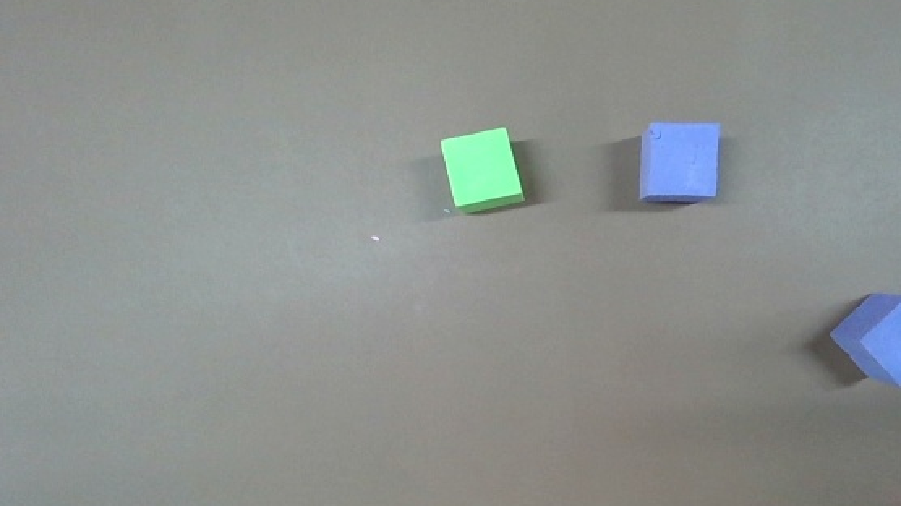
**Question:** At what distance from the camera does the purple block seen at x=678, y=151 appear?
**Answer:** Looks like 54.5 centimetres.

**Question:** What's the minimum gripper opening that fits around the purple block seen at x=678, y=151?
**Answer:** Roughly 6.4 centimetres.

